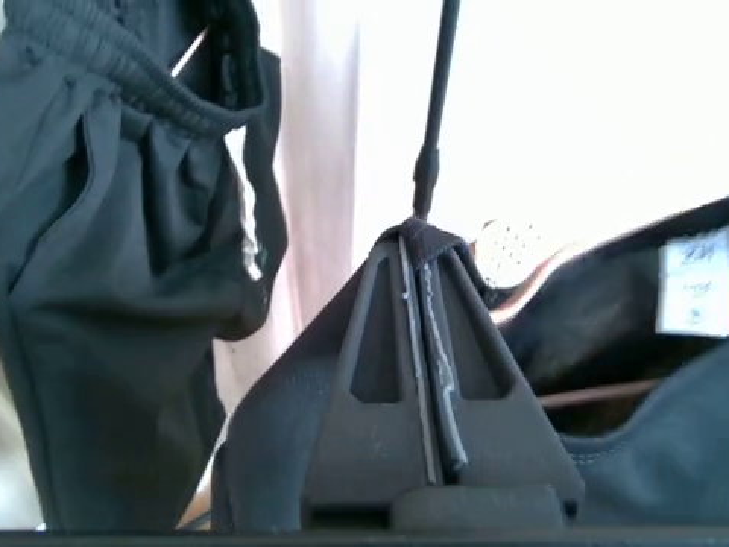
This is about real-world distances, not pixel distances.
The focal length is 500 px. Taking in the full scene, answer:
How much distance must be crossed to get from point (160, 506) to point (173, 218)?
0.26 m

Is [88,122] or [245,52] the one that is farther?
[245,52]

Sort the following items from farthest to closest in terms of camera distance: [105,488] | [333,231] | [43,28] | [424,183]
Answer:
[333,231], [424,183], [105,488], [43,28]

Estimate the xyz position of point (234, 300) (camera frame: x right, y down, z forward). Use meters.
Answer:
(-0.130, 0.027, 0.500)

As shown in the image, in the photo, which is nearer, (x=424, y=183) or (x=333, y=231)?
(x=424, y=183)

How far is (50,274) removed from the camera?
0.25 metres

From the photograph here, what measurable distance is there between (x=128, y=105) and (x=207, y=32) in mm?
160

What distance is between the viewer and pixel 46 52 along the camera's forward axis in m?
0.24

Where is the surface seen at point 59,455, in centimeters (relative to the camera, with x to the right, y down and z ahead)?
(-18.6, 11.1, 30.3)

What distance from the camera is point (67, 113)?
0.852 feet

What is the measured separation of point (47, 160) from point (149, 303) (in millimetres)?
114

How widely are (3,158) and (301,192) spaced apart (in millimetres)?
663

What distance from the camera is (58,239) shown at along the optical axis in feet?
0.85

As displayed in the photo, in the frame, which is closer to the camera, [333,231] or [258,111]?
[258,111]

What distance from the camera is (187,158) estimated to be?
0.37 m

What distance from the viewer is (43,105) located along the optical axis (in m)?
0.24

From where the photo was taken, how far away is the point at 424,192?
2.129 ft

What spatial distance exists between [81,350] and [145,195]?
0.412ft

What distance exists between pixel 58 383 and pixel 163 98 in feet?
0.61

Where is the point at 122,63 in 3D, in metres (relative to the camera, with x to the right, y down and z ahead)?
(-0.140, -0.122, 0.286)

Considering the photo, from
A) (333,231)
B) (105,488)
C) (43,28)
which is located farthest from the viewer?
(333,231)

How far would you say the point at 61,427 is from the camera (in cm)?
29.3

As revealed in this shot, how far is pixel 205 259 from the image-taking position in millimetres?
464
